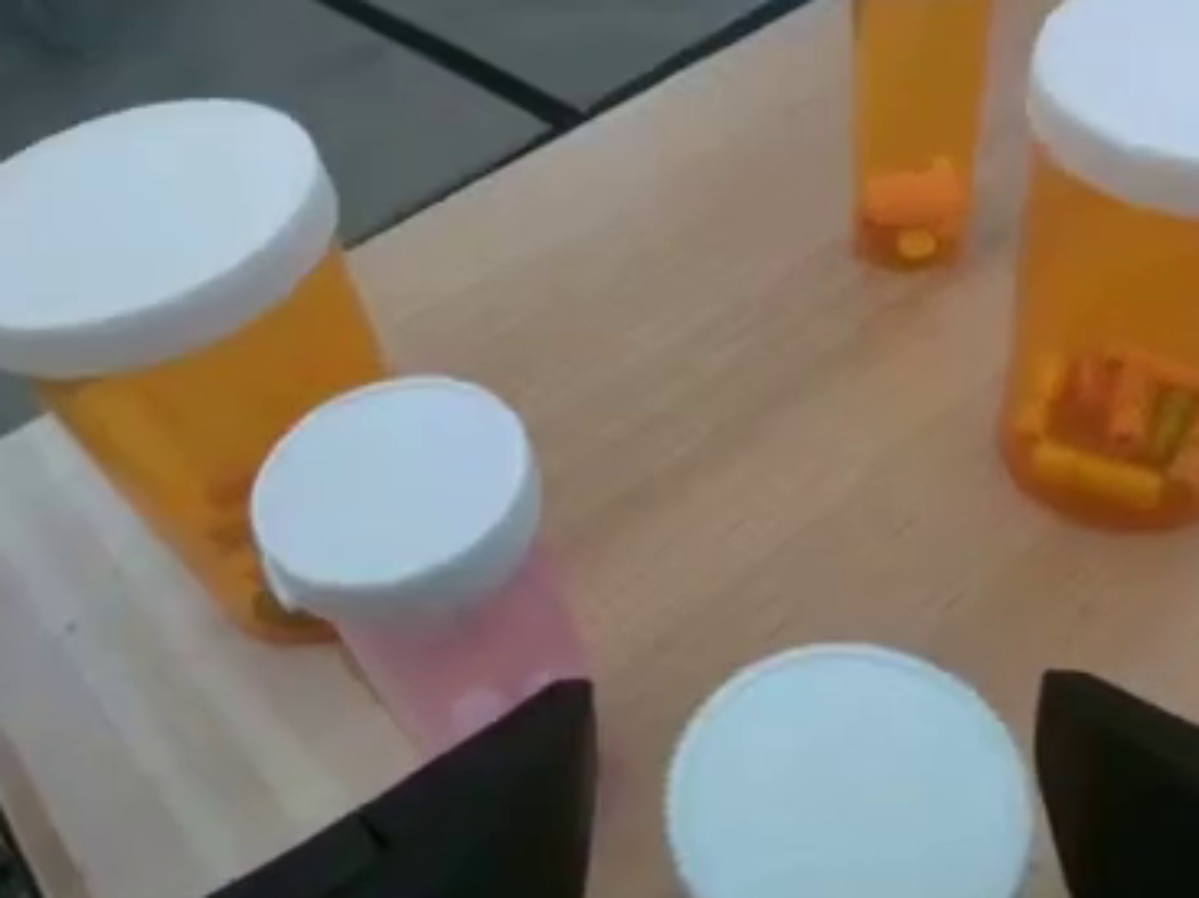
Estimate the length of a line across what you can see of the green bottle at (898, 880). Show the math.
Actual size ≈ 2.3 cm
Edge pixels: (681, 880), (1024, 880)
Size in pixels = 1024 - 681 = 343 px
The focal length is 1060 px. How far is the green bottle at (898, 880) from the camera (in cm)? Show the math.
Depth = focal length × actual size / size in pixels = 1060 × 2.3 / 343 = 7.1 cm
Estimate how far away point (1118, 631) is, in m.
0.151
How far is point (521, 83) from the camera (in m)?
2.156
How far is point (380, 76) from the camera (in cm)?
222.7
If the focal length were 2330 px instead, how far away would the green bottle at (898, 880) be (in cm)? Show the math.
Depth = focal length × actual size / size in pixels = 2330 × 2.3 / 343 = 15.6 cm
